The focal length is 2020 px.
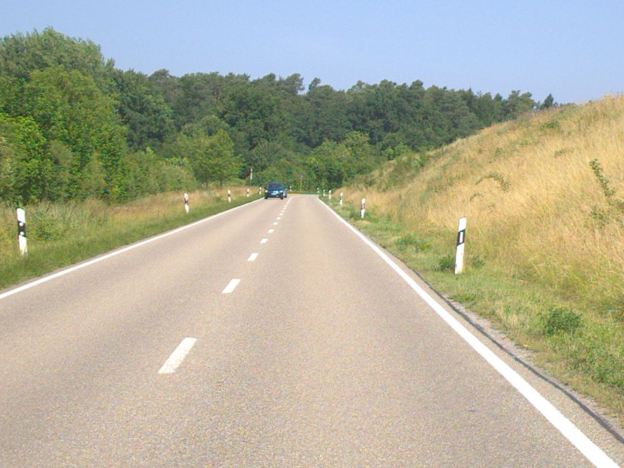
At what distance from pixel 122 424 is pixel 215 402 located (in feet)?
4.84

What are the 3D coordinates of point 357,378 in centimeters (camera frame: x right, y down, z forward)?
(36, 113, 1598)

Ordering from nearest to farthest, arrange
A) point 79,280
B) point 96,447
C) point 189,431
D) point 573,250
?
1. point 96,447
2. point 189,431
3. point 79,280
4. point 573,250

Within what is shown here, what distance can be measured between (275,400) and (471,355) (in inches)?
174

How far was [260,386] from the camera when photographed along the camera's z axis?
15.2 m

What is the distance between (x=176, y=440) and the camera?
12.0 metres

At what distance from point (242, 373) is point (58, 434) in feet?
13.4

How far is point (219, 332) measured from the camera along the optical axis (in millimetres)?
20411

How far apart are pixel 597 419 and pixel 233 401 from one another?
101 inches

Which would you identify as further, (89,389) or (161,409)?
(89,389)

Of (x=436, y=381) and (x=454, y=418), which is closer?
(x=454, y=418)

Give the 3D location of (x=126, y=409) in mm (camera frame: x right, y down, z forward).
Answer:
(-1239, 1172, 13624)

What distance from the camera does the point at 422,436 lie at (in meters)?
12.4

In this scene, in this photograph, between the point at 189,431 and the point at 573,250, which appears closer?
the point at 189,431

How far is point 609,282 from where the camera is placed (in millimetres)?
27766

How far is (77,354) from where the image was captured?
17.8m

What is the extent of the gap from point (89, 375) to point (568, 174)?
35.0 metres

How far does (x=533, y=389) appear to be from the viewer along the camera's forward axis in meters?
15.2

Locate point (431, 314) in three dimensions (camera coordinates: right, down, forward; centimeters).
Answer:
(141, 95, 2395)

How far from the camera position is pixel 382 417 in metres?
13.3

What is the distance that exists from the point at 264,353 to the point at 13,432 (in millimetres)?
5954

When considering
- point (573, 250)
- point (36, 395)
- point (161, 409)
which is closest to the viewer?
point (161, 409)

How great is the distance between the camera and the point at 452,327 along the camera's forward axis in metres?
21.8
